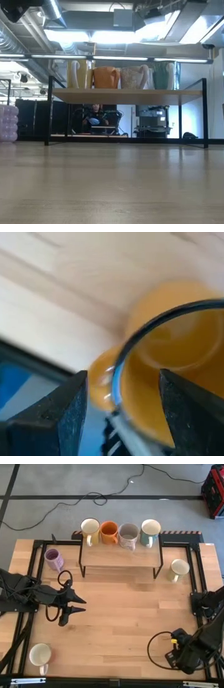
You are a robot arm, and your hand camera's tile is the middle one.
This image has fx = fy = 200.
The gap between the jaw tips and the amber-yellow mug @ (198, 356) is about 119 millimetres.
